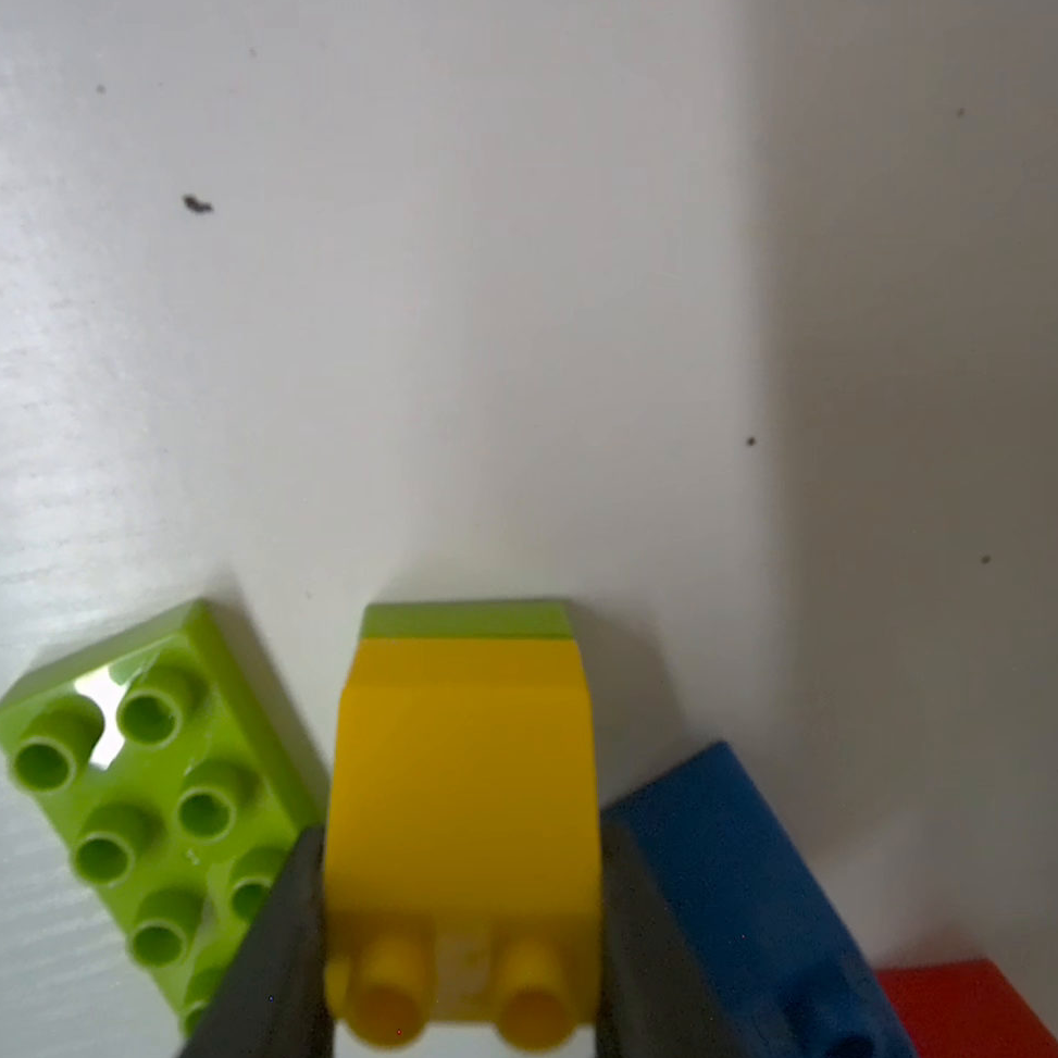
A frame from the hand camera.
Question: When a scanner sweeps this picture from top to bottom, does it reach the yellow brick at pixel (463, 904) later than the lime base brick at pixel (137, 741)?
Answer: Yes.

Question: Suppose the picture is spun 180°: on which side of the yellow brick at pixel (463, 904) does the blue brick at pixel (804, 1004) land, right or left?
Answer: Left.

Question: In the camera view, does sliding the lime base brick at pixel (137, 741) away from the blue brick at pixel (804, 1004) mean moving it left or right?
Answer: Left.

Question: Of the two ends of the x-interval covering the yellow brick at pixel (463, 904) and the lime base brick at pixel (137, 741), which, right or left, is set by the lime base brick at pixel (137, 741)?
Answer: Left.

